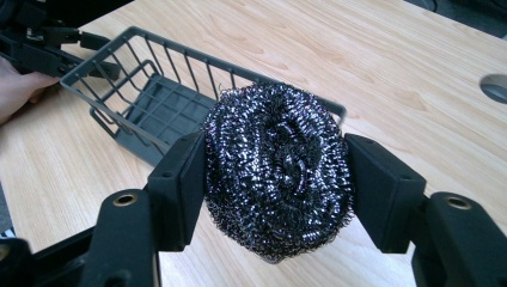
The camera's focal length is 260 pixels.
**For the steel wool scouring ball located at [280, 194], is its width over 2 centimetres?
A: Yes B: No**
A

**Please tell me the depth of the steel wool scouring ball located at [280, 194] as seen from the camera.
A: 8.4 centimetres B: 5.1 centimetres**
A

